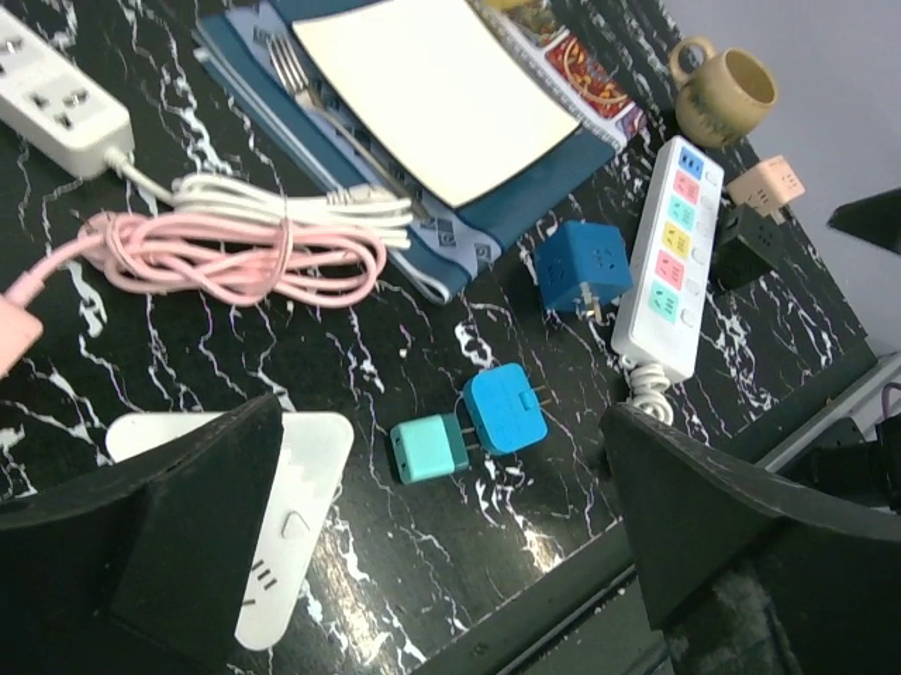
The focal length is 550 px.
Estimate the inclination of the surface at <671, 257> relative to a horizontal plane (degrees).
0 degrees.
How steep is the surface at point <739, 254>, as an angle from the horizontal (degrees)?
86 degrees.
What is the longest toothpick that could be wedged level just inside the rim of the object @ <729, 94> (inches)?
3.1 inches.
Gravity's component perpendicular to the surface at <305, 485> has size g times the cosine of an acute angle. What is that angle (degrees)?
10 degrees.
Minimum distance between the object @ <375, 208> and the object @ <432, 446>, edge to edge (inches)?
5.2 inches.
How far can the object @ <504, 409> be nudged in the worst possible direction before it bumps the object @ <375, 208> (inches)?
4.4 inches.
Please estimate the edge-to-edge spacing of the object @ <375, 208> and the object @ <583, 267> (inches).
4.7 inches.
